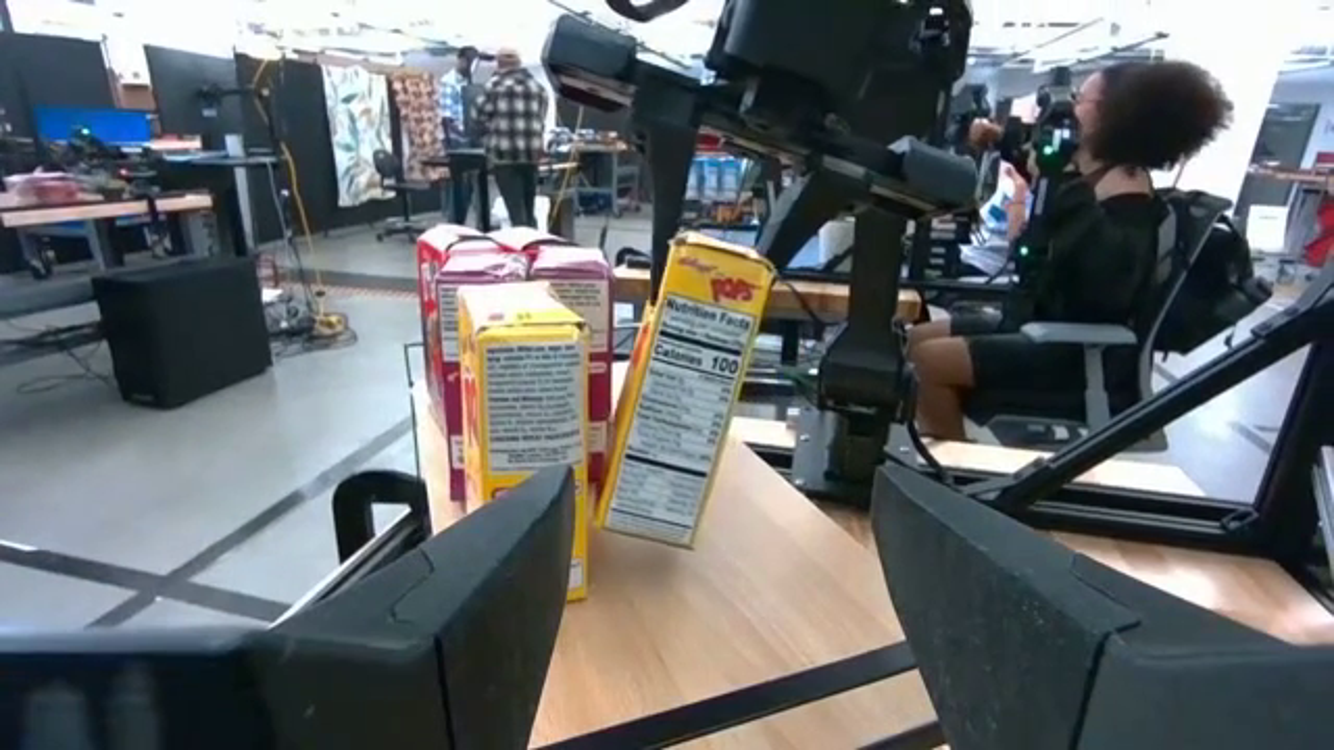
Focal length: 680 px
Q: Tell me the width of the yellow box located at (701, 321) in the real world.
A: 45 millimeters
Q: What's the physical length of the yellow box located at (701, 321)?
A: 128 millimeters
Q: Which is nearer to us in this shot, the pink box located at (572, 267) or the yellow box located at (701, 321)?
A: the yellow box
